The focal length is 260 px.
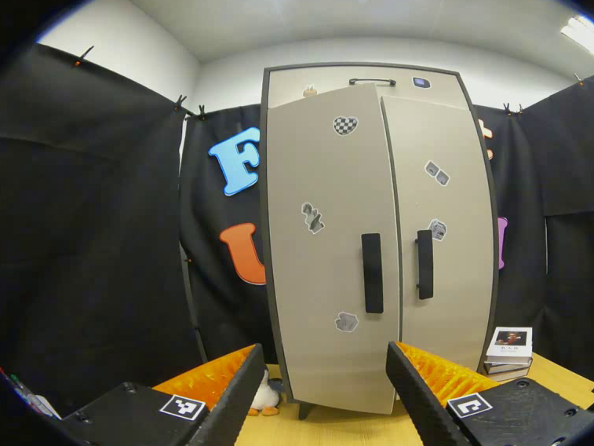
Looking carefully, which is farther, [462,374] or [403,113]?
[403,113]

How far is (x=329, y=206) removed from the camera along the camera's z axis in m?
0.407

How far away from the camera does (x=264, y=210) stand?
1.535ft

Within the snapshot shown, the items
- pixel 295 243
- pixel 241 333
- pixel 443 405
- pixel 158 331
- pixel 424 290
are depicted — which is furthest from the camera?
pixel 241 333

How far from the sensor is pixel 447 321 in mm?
372

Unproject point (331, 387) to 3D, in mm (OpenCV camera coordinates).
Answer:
(56, 373, 399)

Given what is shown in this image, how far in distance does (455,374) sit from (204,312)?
45.38 inches

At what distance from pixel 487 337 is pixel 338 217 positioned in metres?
0.450

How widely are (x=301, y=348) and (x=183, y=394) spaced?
1.323 feet

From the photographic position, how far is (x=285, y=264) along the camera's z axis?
44.5cm

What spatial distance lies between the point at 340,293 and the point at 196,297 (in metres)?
0.881

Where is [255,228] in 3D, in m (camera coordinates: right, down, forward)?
(-0.178, 0.023, 1.058)

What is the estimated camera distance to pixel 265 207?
466mm

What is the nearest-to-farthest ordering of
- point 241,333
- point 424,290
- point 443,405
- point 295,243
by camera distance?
1. point 443,405
2. point 424,290
3. point 295,243
4. point 241,333

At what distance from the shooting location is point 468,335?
373mm

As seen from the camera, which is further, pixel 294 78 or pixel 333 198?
pixel 294 78

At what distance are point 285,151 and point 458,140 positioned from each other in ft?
1.125

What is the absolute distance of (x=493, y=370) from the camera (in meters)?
0.466

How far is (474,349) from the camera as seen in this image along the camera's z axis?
1.216 feet

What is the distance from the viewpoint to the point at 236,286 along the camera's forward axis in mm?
1052

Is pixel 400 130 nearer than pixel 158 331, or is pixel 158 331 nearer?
pixel 400 130

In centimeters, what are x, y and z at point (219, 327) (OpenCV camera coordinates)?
(-37.9, 53.8, 104.2)

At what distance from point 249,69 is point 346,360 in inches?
76.52
